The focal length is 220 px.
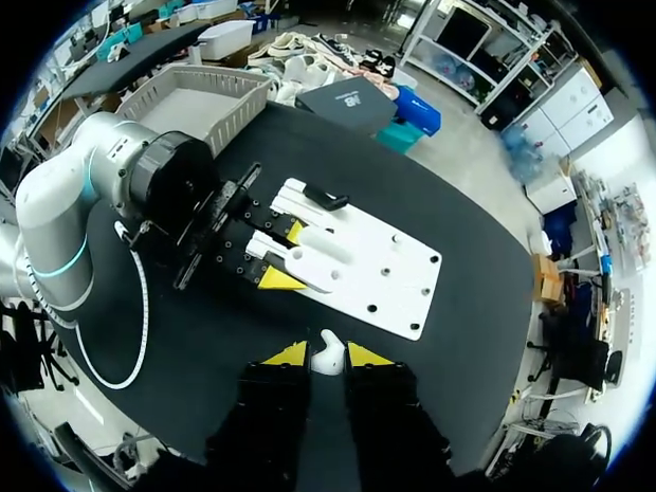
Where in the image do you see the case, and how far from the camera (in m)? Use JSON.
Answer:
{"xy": [314, 258], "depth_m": 0.176}

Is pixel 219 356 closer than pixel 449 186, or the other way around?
pixel 219 356

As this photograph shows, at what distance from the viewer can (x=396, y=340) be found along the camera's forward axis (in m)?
0.315

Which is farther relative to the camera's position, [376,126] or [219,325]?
[376,126]

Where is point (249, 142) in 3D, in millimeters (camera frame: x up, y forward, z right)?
(198, 371, -148)

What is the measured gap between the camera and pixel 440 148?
163.2cm

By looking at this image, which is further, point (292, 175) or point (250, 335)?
point (292, 175)

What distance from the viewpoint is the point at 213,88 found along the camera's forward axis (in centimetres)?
38.7

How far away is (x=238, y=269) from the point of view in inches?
6.58

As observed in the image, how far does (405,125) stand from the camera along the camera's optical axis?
113.0 cm

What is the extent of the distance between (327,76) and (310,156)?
1.857 ft

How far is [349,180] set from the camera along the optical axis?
382 millimetres

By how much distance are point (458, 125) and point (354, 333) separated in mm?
2525

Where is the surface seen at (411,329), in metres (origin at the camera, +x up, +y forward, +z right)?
(-0.130, 0.316, 0.131)

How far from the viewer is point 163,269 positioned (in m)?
0.279

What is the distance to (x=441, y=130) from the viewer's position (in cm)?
173.2

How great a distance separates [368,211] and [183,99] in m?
0.534

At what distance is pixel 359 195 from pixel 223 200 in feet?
0.829

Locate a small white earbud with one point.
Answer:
(326, 359)
